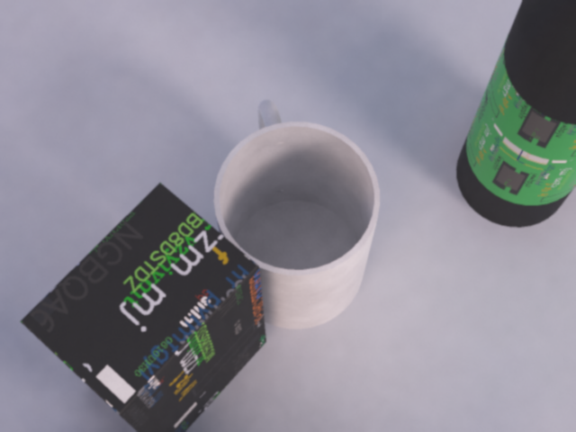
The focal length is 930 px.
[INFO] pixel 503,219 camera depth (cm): 60.4
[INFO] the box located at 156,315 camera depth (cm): 43.1
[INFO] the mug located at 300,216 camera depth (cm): 61.3
